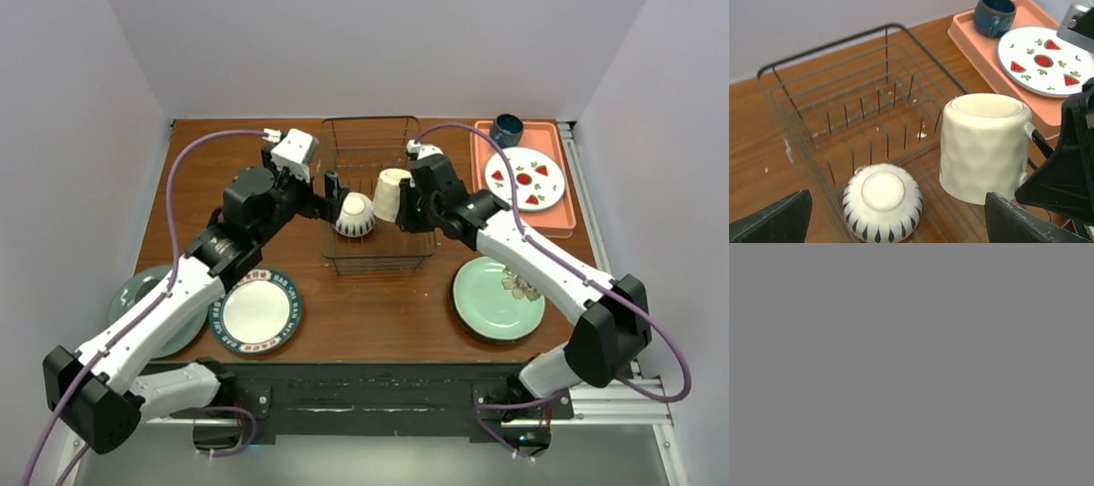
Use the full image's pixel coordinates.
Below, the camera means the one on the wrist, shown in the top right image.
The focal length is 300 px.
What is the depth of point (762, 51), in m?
0.540
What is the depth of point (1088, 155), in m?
0.207
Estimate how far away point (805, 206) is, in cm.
14.0
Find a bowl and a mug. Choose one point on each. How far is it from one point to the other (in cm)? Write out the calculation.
Bowl: pixel (883, 204), depth ≈ 37.4 cm
Mug: pixel (985, 147), depth ≈ 26.0 cm
Difference in the image plane ≈ 12.2 cm
Depth difference = 37.4 − 26.0 = 11.4 cm
Straight-line distance = √(difference in the image plane² + depth difference²) = √(12.2² + 11.4²) = 16.7 cm
